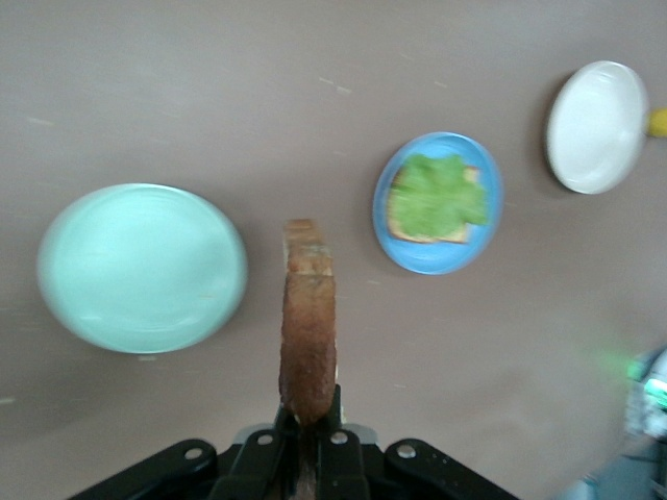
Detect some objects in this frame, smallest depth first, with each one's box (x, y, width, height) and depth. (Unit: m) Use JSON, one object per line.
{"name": "mint green plate", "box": [38, 183, 209, 170], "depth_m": 0.467}
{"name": "bread slice with lettuce", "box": [387, 154, 102, 90], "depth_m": 0.548}
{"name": "blue plate", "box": [373, 132, 130, 143], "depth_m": 0.601}
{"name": "white plate", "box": [546, 61, 102, 133], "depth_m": 0.647}

